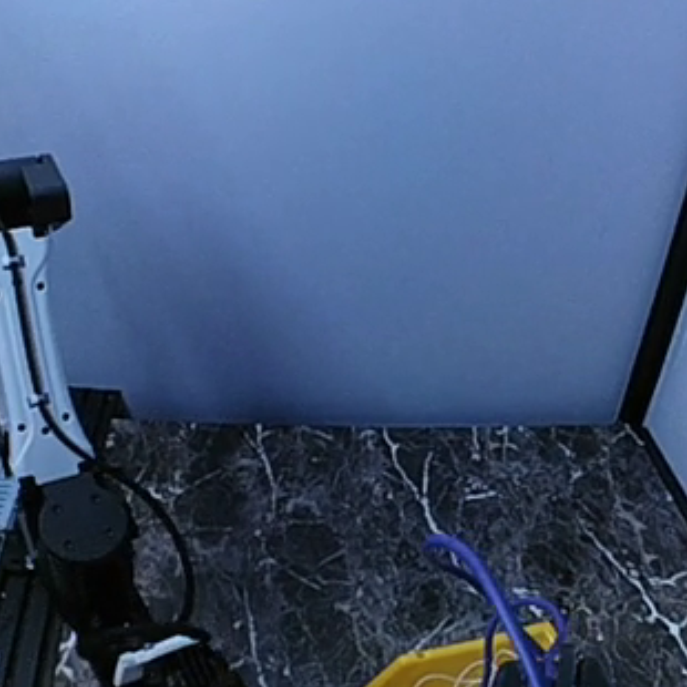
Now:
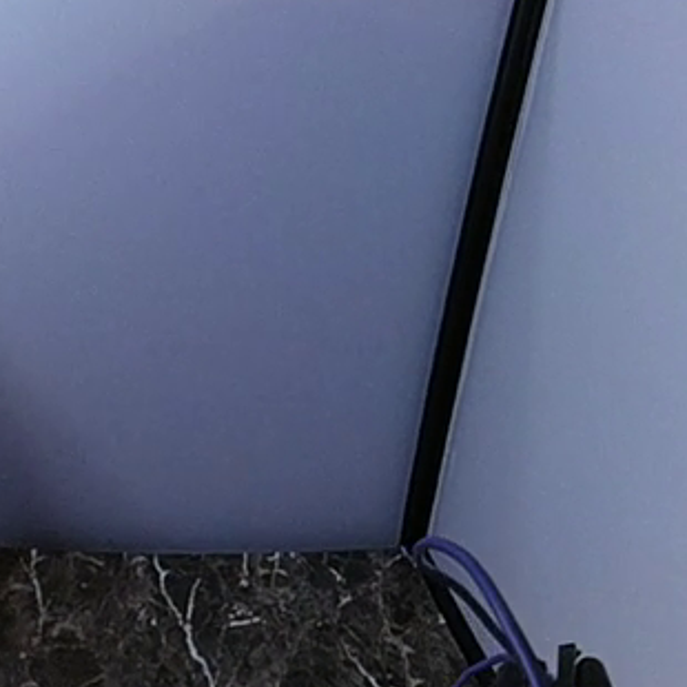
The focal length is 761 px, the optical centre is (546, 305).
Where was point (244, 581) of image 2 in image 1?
[476, 455]
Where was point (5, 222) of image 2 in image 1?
[246, 95]
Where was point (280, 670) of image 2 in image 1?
[520, 544]
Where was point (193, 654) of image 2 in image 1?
[433, 528]
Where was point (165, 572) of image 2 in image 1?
[396, 446]
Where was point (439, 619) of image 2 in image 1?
[667, 496]
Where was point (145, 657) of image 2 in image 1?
[384, 531]
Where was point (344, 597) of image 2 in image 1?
[575, 472]
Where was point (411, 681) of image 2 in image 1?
[645, 556]
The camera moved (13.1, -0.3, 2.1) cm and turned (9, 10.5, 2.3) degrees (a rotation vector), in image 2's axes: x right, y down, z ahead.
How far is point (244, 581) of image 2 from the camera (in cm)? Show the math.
Same point in image 1: (476, 455)
Lens distortion: too large to triangulate
Estimated depth ≈ 85.0 cm
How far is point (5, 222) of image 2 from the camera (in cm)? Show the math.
Same point in image 1: (246, 95)
Lens distortion: too large to triangulate
Estimated depth ≈ 68.4 cm
